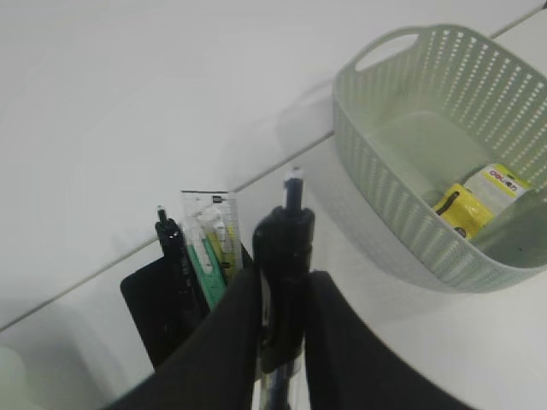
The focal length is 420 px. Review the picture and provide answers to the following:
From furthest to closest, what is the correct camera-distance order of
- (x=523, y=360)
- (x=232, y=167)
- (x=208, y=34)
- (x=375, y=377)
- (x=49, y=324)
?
(x=208, y=34) > (x=232, y=167) > (x=49, y=324) > (x=523, y=360) > (x=375, y=377)

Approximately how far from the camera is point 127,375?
320 millimetres

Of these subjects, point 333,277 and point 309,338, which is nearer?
point 309,338

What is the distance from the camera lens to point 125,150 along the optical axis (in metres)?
0.430

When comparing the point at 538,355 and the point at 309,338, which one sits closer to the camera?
the point at 309,338

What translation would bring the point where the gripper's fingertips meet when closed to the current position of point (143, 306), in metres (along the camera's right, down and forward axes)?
(-0.078, 0.035, 0.122)

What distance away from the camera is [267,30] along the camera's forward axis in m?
0.516

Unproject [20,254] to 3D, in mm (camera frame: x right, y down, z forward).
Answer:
(-224, 56, 376)

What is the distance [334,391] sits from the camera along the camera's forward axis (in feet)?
0.230

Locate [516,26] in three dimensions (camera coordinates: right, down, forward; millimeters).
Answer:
(286, -194, 500)

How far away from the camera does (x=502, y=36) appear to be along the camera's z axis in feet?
1.613

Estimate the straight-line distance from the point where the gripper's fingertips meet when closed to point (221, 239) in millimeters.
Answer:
132

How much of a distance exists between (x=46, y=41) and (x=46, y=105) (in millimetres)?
108

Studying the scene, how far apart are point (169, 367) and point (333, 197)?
0.329 meters

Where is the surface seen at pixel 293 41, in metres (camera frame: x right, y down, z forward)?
(0.023, -0.178, 0.504)

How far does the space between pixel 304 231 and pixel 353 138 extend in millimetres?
235

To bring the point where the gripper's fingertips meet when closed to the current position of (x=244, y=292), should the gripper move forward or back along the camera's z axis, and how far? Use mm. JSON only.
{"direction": "back", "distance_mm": 18}

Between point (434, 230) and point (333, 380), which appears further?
point (434, 230)

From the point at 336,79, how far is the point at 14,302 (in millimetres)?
324

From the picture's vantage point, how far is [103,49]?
20.05 inches

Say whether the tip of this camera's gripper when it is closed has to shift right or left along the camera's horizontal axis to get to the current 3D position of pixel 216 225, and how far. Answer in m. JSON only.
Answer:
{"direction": "left", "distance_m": 0.035}

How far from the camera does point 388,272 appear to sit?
353mm

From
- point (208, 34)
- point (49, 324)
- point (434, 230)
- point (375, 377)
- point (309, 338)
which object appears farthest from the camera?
point (208, 34)

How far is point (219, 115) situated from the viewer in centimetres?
44.9

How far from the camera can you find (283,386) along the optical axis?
12.0cm

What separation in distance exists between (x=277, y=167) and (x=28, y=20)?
0.396 m

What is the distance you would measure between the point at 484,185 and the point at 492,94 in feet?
0.272
